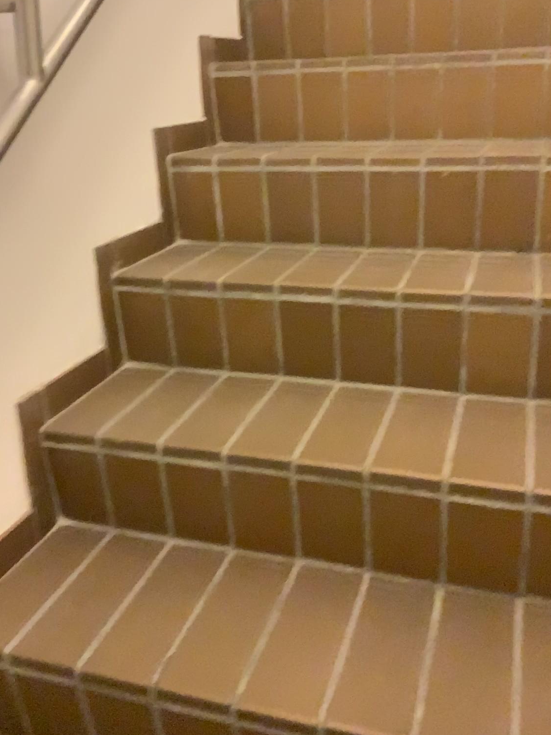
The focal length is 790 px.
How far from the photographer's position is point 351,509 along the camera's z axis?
3.79 ft

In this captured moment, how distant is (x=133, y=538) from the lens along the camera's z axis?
50.4 inches

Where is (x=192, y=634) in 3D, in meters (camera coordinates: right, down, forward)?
(-0.11, 0.35, 1.06)

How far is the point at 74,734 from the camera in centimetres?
111

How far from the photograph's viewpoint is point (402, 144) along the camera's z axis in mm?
1574

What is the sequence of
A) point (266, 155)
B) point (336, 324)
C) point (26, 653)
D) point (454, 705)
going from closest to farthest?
point (454, 705) < point (26, 653) < point (336, 324) < point (266, 155)

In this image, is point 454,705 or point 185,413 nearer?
point 454,705

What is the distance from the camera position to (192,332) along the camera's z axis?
4.80ft

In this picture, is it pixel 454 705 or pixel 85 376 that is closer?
pixel 454 705

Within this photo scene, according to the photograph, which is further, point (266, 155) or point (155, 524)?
point (266, 155)

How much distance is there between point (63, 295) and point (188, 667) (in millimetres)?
626

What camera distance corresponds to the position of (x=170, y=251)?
1.56 m

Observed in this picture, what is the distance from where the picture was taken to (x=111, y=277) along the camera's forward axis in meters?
1.42

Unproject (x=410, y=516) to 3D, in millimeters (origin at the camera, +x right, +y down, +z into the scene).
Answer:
(189, 210, 1134)

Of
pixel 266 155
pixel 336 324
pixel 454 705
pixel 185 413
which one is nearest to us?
pixel 454 705

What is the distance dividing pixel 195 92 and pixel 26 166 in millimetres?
692

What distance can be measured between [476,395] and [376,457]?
27 cm

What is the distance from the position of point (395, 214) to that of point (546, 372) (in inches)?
17.5

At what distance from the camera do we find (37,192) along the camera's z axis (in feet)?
3.96

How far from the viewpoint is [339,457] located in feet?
3.76

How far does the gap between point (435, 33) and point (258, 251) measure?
0.78m

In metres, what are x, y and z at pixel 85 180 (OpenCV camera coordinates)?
(-0.33, -0.32, 1.34)

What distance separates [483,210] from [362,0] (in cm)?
80
